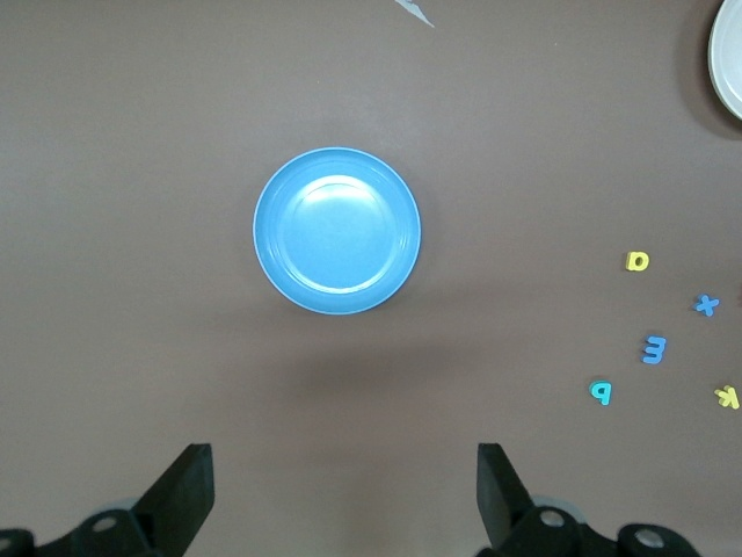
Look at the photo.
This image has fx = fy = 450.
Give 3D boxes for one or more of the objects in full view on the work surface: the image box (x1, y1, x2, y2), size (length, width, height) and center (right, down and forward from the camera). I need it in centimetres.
1. blue plate: [253, 147, 421, 314], [19.3, 19.2, 1.7], [-4.0, -5.6, 54.7] cm

